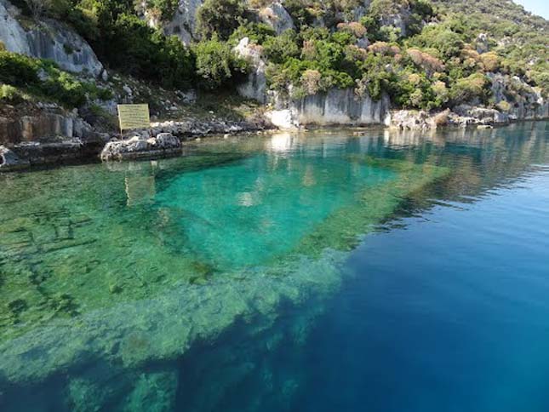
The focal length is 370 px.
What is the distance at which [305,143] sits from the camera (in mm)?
38469

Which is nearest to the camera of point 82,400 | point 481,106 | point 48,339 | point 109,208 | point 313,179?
point 82,400

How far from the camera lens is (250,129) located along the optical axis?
47.4m

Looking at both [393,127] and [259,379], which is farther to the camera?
[393,127]

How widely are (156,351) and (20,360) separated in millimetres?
2355

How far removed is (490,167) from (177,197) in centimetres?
2178

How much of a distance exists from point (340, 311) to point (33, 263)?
8.48 m

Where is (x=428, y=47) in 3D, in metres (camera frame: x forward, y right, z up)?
(79.25, 33.04, 34.05)

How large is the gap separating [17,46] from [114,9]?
18818 millimetres

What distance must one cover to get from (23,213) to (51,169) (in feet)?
29.3

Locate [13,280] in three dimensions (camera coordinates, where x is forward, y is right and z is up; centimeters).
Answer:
(940, -665, -189)

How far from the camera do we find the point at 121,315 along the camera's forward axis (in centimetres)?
797

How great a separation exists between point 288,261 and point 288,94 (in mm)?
43414

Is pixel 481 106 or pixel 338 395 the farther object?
pixel 481 106

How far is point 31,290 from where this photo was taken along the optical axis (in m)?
8.97

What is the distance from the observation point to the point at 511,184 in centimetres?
2095

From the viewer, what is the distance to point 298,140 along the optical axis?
133 ft

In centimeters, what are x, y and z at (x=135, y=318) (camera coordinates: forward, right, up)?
(786, -295, -240)

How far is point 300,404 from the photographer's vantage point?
569cm

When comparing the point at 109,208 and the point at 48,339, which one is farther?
the point at 109,208

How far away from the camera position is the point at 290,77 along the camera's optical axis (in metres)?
50.4

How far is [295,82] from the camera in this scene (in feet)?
165

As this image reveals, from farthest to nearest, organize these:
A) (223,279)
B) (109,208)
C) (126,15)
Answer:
(126,15), (109,208), (223,279)
